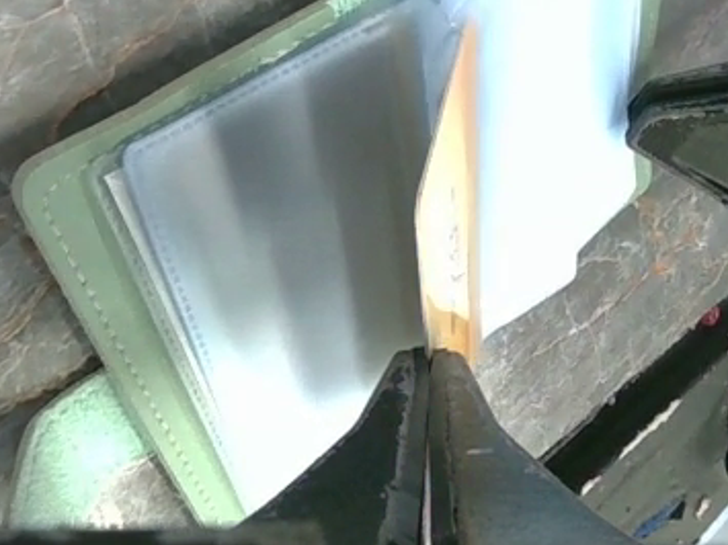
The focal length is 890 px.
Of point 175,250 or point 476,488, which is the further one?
point 175,250

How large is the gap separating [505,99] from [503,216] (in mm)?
28

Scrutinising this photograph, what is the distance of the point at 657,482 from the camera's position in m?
0.358

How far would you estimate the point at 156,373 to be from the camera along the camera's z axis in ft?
0.521

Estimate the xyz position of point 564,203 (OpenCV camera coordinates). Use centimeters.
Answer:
(5.1, -1.7, 22.2)

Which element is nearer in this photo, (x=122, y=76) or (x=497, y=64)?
(x=122, y=76)

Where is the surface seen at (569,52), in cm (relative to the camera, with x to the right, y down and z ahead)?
(4.7, -5.0, 19.9)

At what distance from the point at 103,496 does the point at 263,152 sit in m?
0.068

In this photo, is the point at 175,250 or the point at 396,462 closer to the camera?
the point at 396,462

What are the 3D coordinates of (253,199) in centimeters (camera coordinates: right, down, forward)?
(-1.9, -1.3, 15.7)

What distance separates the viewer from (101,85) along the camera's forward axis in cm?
13.4

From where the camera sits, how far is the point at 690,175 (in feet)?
0.723

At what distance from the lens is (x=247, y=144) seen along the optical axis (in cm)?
15.2

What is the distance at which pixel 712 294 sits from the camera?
33.2cm

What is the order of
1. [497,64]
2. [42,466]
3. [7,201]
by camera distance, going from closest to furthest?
[7,201]
[42,466]
[497,64]

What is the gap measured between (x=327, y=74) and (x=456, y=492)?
0.092 m

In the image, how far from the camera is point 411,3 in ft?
0.536

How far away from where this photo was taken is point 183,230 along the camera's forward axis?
0.149 metres

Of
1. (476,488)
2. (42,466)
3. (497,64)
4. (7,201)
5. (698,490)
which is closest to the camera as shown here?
(476,488)

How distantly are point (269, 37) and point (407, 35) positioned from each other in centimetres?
2.9

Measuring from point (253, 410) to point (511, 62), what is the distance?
0.089 meters

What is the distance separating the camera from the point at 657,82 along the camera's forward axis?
22.1 centimetres
